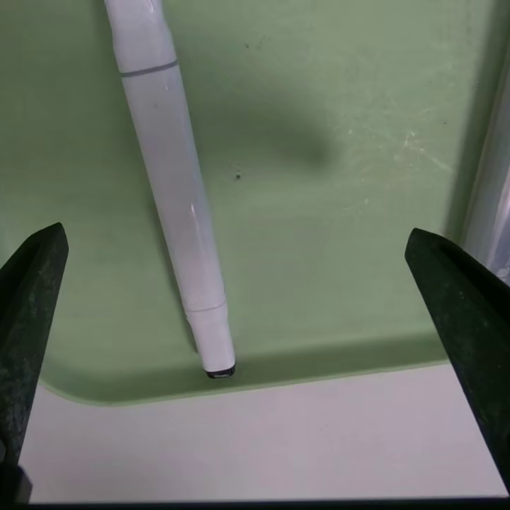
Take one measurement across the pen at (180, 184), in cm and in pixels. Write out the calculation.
True size ≈ 1.5 cm
Edges: (152, 191), (202, 179)
Apparent size = √((202 - 152)² + (191 - 179)²) = 51 px
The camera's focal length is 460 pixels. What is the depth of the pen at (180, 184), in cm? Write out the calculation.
Depth = focal length × true size / apparent size = 460 × 1.5 / 51 = 13.5 cm
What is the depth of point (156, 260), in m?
0.166
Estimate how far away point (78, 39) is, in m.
0.128
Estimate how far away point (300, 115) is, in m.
0.143
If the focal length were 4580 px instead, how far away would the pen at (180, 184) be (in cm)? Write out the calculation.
Depth = focal length × true size / apparent size = 4580 × 1.5 / 51 = 134.7 cm
